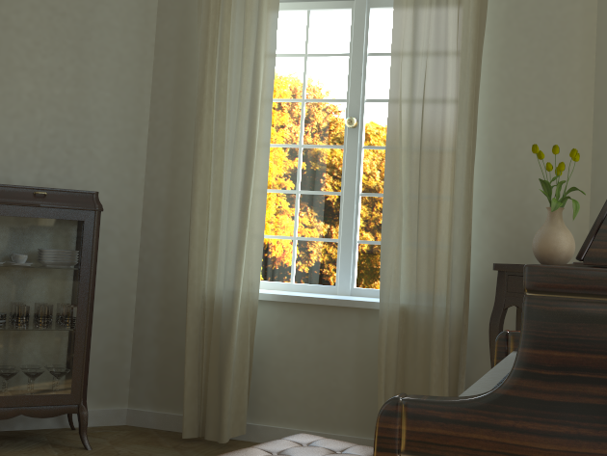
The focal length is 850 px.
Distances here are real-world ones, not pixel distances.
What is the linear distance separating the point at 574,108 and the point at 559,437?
339 cm

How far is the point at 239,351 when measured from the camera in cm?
490

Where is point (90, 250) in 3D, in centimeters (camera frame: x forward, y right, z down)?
(473, -115, 12)

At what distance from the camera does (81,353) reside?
4.72 m

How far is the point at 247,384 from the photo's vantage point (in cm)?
490

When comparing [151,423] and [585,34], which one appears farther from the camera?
[151,423]

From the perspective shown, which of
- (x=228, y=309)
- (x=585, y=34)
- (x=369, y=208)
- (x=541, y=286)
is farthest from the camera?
(x=369, y=208)

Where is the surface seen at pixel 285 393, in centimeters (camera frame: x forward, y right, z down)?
(501, -10, 95)

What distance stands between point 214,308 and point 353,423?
1027 mm

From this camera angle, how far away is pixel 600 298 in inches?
54.6

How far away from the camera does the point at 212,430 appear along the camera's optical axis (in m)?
4.93

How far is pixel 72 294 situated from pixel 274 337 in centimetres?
116

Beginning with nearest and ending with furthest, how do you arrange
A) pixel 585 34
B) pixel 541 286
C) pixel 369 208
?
pixel 541 286 → pixel 585 34 → pixel 369 208

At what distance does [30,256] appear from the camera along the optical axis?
461 cm

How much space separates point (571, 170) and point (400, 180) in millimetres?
921

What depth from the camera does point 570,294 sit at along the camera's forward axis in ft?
4.61

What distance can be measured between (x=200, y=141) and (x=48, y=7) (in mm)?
1231

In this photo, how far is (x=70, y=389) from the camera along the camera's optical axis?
4704 millimetres

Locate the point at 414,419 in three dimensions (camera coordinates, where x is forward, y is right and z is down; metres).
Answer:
(1.49, 0.19, 0.33)

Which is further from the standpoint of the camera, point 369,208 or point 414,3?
point 369,208

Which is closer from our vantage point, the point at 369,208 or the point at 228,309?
the point at 228,309

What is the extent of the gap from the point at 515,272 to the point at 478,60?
1.17 meters

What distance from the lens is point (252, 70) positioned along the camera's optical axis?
16.1 feet
